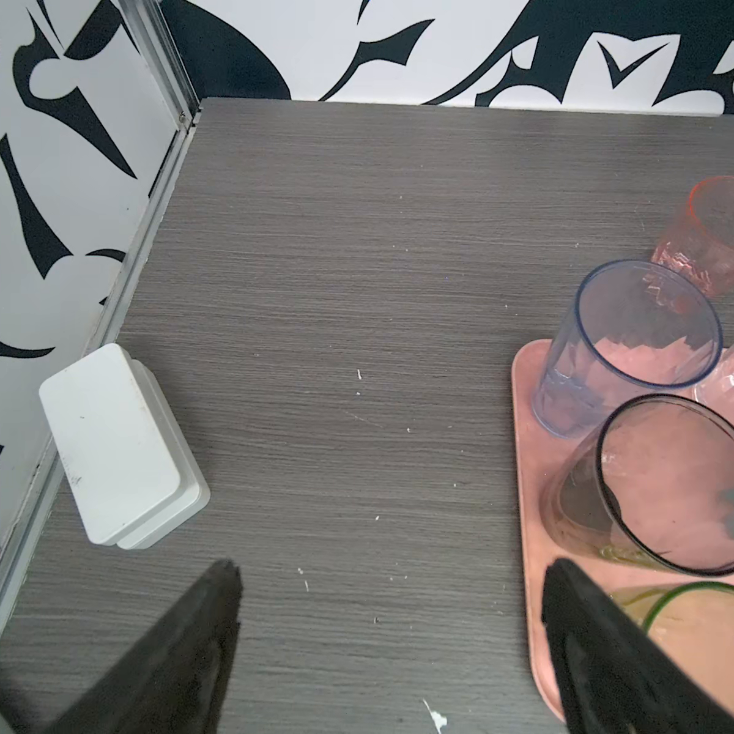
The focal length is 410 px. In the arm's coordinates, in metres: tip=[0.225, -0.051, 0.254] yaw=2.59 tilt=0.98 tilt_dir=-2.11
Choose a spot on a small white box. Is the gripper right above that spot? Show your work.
Small white box: at (138, 482)
Spot straight below the gripper: (388, 594)
Gap right in the picture ≈ -0.178 m
Gap up in the picture ≈ 0.066 m
Picture right, in the arm's axes = (cos(yaw), sin(yaw)) = (cos(2.59), sin(2.59)) = (-0.852, 0.524)
Picture up, in the arm's axes = (-sin(yaw), cos(yaw)) = (-0.524, -0.852)
Move = gap right × picture right + gap up × picture up = -0.178 × (-0.852, 0.524) + 0.066 × (-0.524, -0.852) = (0.117, -0.150) m
Goal = tip + move = (0.225, -0.051) + (0.117, -0.150) = (0.342, -0.201) m
Length of the move = √(0.117² + (-0.150)²) = 0.190 m
Lined up (within 0.02 m)? 0.190 ≥ 0.02, so no
